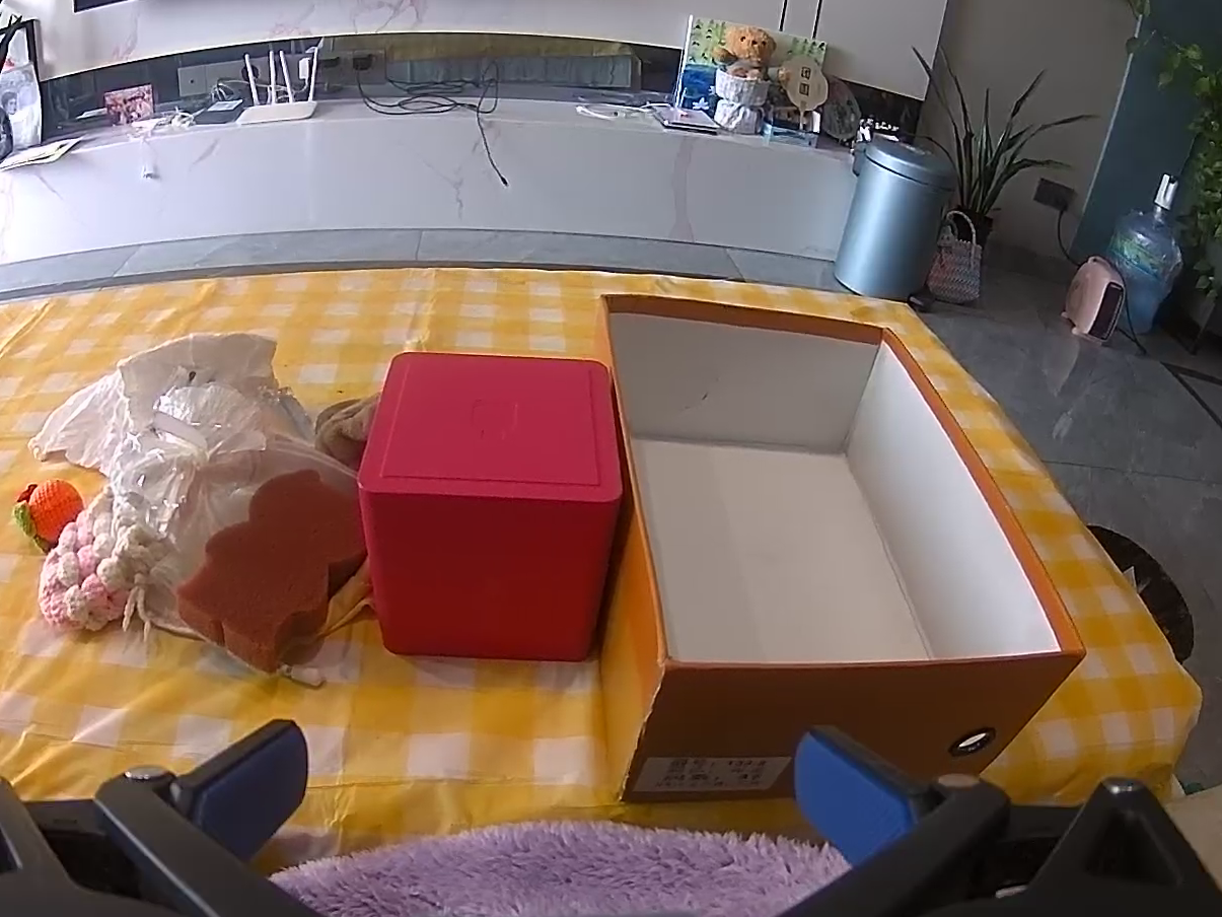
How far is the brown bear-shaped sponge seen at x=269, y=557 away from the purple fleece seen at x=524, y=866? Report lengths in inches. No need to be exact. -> Approximately 8 inches.
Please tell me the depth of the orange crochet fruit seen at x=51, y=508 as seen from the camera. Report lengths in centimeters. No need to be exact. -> 40 centimeters from the camera.
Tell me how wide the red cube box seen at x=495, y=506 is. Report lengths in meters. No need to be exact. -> I'd say 0.11 meters.
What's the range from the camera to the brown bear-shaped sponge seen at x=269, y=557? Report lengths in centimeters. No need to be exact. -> Around 38 centimeters.
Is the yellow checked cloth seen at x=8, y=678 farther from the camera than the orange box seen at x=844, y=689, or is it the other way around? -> The yellow checked cloth is farther.
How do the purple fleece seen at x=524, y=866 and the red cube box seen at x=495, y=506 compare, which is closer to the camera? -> The purple fleece is closer.
